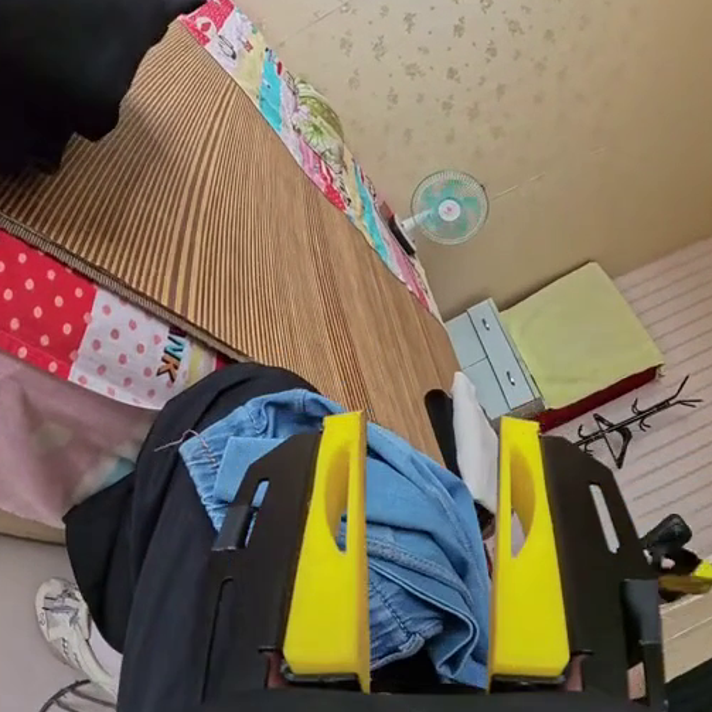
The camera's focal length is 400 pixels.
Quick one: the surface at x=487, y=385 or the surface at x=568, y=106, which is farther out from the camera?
the surface at x=487, y=385

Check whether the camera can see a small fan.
yep

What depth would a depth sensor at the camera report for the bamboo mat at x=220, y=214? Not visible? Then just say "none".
about 0.64m

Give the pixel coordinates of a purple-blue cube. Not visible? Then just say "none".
none

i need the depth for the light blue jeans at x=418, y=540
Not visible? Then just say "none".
about 0.26m

